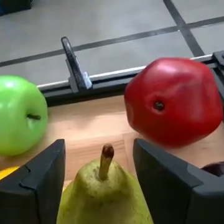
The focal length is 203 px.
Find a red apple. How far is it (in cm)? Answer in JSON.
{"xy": [173, 102], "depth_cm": 15.1}
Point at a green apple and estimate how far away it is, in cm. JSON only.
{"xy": [5, 115], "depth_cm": 17.7}
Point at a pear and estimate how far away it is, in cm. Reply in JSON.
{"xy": [105, 196], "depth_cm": 10.4}
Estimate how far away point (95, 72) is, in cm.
157.4
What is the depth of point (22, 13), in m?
2.41
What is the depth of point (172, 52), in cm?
155.8
